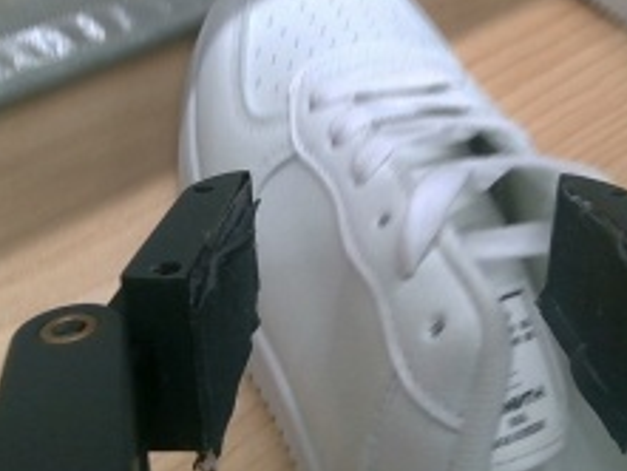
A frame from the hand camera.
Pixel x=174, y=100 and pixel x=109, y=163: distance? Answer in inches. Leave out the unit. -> 1.5
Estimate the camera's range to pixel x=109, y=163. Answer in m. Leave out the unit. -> 0.230
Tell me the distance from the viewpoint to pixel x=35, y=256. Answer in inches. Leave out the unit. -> 8.3
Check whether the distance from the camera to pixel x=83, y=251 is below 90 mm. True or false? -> False
